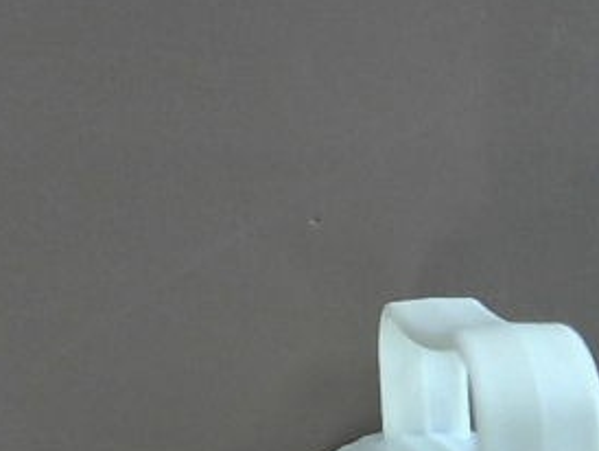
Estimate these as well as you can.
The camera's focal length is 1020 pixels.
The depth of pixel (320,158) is 229 mm.
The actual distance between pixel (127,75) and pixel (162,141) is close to 16 mm.
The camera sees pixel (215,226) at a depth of 226 mm.
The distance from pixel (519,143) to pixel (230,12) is 71 mm.
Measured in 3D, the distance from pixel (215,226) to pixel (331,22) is 52 mm.
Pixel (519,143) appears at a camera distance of 234 mm.
